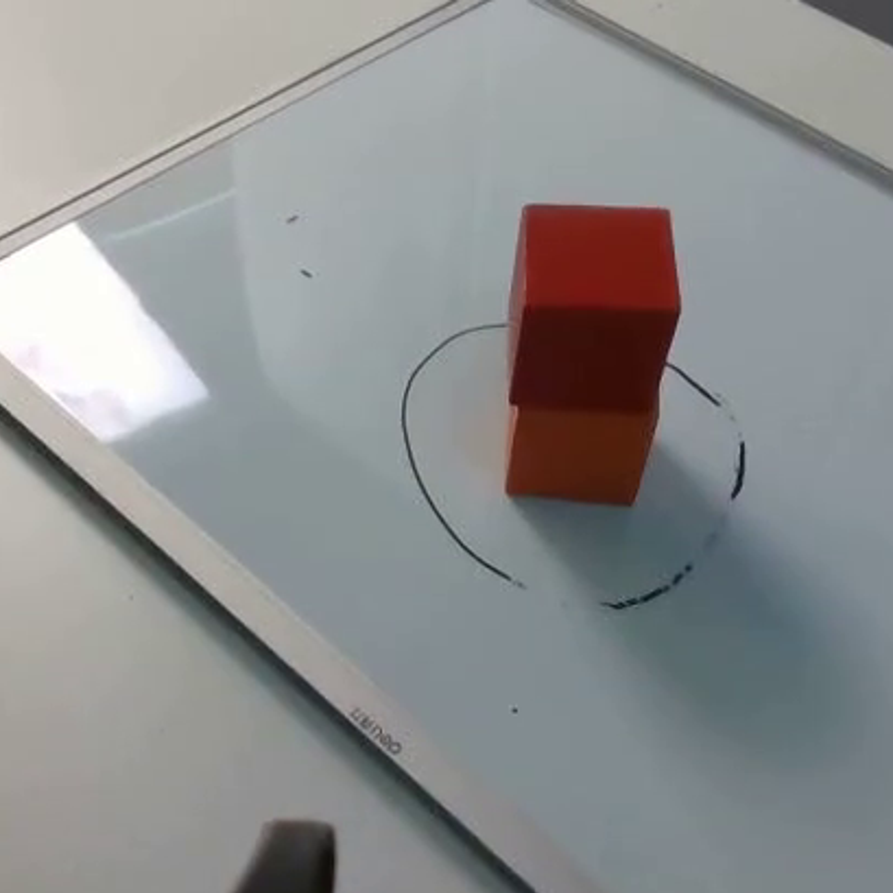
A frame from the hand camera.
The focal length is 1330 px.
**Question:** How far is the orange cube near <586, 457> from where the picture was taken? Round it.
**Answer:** 48cm from the camera.

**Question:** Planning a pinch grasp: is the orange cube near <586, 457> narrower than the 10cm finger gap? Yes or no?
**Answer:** yes

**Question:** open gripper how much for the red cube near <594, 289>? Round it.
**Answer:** Around 5cm, I'd say.

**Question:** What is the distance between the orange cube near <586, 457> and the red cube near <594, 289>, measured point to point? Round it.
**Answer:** 7cm

